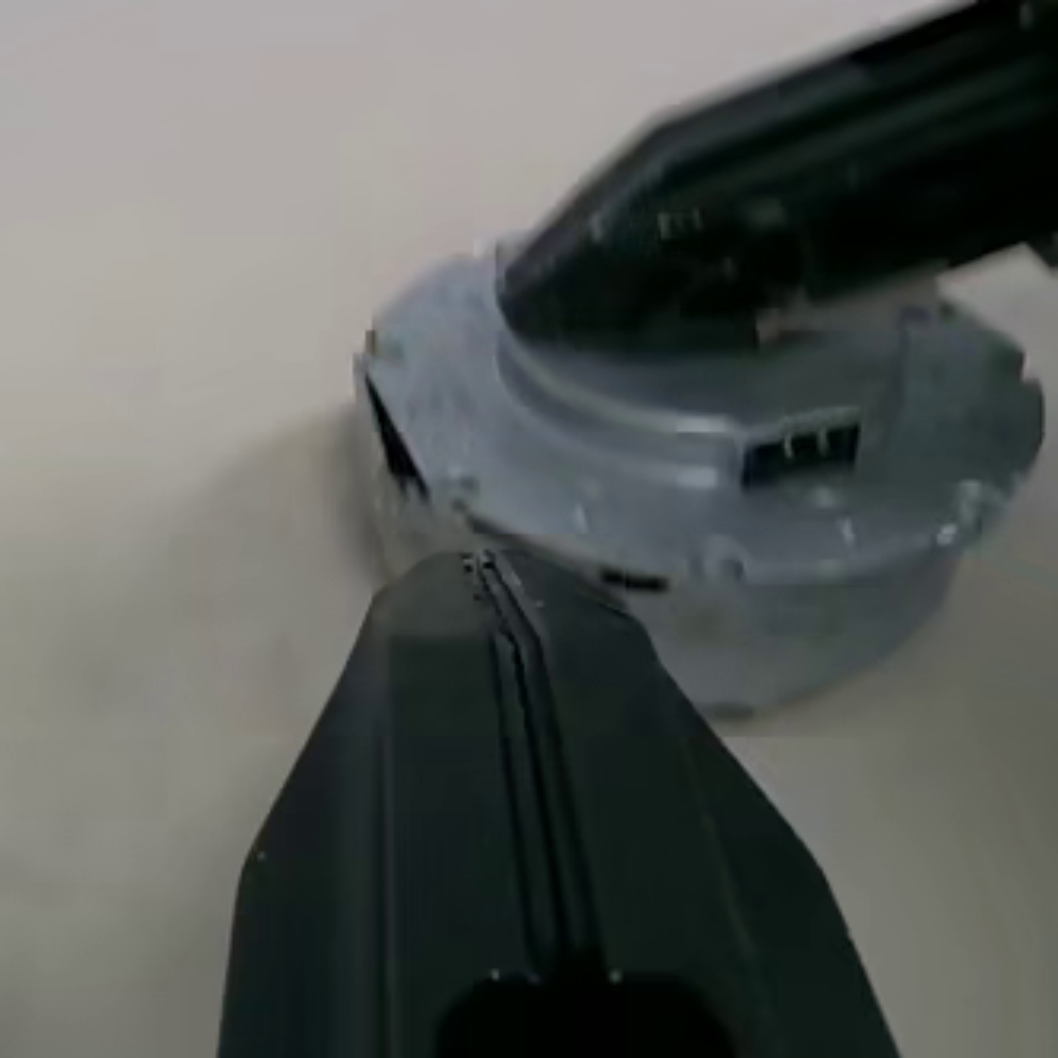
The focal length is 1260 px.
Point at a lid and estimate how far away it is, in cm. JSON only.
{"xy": [706, 408], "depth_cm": 16.4}
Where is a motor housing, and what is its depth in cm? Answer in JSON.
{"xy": [789, 624], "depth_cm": 15.6}
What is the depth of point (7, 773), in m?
0.16
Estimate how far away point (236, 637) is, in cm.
18.4
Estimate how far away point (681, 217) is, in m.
0.16
